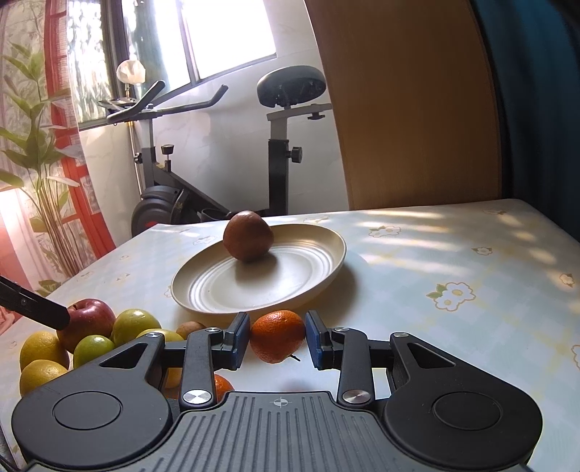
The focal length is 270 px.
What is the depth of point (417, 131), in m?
0.39
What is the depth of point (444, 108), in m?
0.35
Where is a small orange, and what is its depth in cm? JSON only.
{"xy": [278, 333], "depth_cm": 13.2}
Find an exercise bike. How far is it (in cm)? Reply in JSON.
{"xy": [170, 200], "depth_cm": 102.2}
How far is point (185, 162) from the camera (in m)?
1.26
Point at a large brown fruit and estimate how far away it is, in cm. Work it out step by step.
Location: (248, 236)
Edge pixels: (230, 220), (264, 254)
Size in the image = √((264 - 230)² + (254 - 220)²) = 48 px
True size ≈ 6.0 cm
Distance from the camera = focal length · true size / size in the image = 270 · 6.0 / 48 = 33.8 cm
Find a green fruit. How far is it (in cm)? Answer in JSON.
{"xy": [93, 346], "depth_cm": 17.7}
